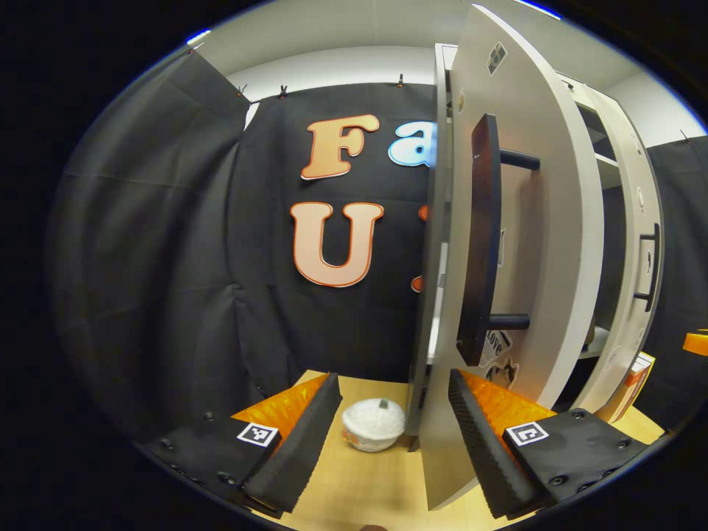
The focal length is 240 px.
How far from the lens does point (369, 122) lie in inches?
31.76

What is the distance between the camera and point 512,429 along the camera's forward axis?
0.053m

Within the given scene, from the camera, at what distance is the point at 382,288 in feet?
2.668

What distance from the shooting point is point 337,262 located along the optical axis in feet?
2.764

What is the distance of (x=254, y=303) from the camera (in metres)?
0.904

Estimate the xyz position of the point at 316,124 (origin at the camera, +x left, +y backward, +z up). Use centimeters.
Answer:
(19.2, -85.8, 69.7)

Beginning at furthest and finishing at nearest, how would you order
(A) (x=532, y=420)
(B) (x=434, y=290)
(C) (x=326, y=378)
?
(B) (x=434, y=290) > (C) (x=326, y=378) > (A) (x=532, y=420)

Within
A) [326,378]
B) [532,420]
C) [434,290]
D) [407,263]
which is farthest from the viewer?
[407,263]

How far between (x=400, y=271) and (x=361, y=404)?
0.509 meters

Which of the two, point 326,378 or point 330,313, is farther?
point 330,313

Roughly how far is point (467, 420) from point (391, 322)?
0.749 metres

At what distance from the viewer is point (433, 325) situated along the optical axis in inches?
13.63

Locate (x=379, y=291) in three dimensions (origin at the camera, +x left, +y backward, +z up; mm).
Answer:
(-88, -817, -104)

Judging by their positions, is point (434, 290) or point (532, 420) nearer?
point (532, 420)

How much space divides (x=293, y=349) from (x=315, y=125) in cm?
108.8

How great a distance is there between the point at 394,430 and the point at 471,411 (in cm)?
42.0

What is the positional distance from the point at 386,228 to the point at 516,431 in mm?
776

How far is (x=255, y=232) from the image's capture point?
905mm

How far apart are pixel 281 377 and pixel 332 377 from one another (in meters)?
0.974

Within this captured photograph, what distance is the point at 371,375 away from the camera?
0.854 meters

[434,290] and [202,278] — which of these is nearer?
[434,290]

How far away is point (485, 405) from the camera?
83 millimetres

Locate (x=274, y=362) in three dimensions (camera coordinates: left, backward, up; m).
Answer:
(0.364, -0.919, -0.473)
